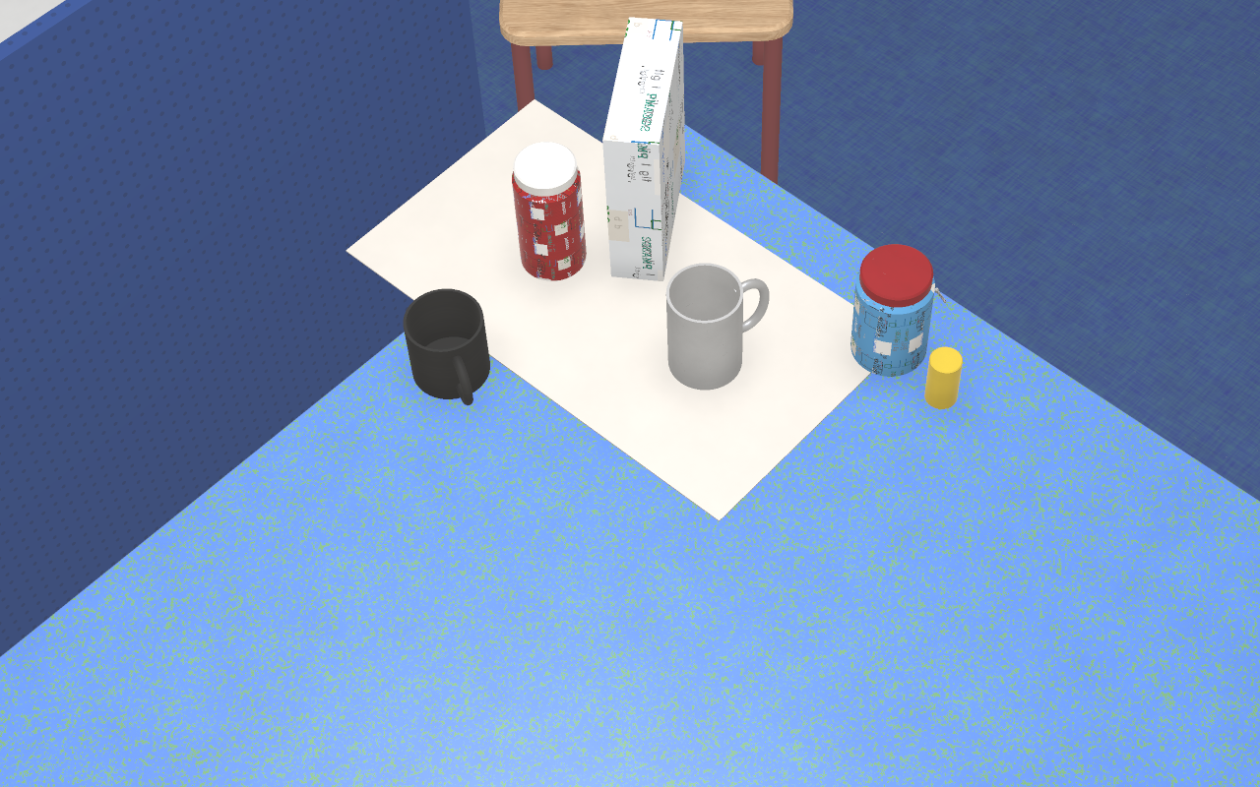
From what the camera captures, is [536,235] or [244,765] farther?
[536,235]

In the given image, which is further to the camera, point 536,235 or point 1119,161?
point 1119,161

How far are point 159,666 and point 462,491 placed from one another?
0.33 metres

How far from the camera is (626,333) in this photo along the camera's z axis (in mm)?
2194

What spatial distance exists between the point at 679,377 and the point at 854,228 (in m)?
1.41

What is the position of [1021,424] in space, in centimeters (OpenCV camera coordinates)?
(39.1, 3.1, 211.2)

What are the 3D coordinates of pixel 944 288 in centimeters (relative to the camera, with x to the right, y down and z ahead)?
(50.7, -16.9, 341.3)

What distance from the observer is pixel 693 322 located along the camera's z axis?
206.1 centimetres

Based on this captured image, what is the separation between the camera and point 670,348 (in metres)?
2.13

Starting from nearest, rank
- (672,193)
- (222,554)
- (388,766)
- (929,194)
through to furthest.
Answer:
(388,766)
(222,554)
(672,193)
(929,194)

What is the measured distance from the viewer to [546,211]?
2.14 meters

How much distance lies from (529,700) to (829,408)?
43.7cm

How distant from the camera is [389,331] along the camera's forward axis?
284.8 centimetres

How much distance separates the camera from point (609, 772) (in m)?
1.90

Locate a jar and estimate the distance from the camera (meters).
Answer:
[892, 310], 2.061 meters

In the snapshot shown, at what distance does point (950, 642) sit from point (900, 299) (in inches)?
13.19

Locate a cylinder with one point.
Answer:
[943,378]

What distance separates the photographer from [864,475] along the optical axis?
208.2 cm

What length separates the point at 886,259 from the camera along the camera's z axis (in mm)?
2077
